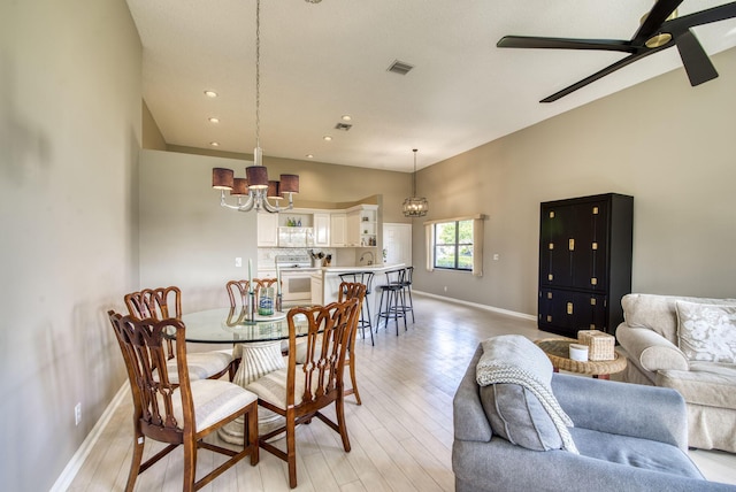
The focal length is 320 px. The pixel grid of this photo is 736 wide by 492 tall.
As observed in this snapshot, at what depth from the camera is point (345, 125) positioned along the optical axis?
5875 mm

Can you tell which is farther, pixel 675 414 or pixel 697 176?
pixel 697 176

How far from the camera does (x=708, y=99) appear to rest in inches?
151

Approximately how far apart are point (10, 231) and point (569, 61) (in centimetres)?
514

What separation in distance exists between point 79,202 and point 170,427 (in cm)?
164

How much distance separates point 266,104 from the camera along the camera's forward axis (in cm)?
496

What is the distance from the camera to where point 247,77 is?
418cm

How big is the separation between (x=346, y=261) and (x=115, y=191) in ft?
19.6

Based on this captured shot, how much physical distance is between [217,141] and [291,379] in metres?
6.38

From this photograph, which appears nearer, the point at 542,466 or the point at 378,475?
the point at 542,466

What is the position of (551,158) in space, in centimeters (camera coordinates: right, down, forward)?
(321, -154, 563)

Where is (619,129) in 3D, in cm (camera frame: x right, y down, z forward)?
(366, -170, 469)

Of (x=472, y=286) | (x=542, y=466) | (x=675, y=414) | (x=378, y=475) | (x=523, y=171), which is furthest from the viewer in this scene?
(x=472, y=286)

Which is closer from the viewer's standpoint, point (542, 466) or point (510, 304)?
point (542, 466)

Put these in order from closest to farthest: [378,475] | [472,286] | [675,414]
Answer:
[675,414] < [378,475] < [472,286]

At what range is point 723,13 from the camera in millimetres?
1978

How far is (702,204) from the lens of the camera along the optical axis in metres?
3.89

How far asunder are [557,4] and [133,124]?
439 cm

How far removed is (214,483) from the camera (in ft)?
6.14

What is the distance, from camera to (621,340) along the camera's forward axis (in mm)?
2918

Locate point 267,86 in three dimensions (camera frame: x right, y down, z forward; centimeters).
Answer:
(-138, -218, 441)

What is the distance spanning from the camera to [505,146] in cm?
651

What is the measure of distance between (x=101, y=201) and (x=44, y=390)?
145cm
